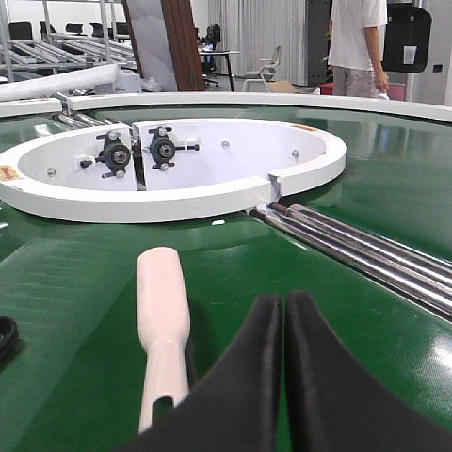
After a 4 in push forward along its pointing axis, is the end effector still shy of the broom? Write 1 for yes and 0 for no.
1

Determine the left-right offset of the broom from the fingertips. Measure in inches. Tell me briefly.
Around 3.2 in left.

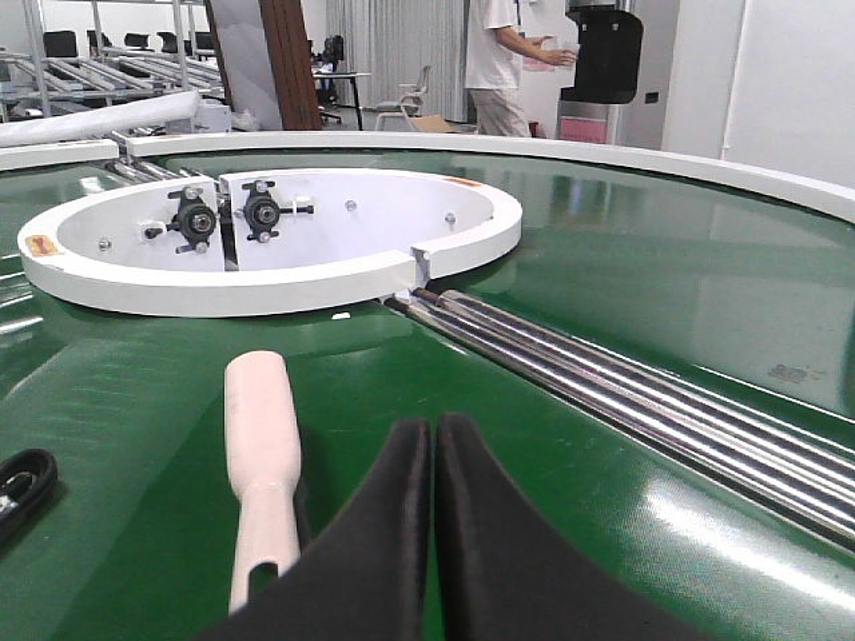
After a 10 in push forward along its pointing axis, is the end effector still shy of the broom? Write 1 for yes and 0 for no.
0

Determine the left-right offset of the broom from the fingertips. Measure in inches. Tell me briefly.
Around 3.2 in left.

